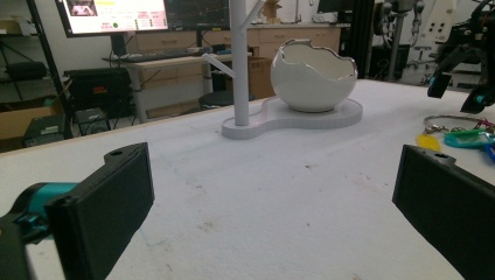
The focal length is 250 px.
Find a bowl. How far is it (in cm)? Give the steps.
Pixel: (313, 75)
Edge pixels: (274, 62), (348, 95)
Size in pixels = √((348 - 274)² + (95 - 62)²) = 81 px
Real size ≈ 12.3 cm
Depth = focal length · real size / size in pixels = 250 · 12.3 / 81 = 38.0 cm
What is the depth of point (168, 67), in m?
1.37
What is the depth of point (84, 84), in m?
2.09
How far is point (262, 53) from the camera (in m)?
2.42
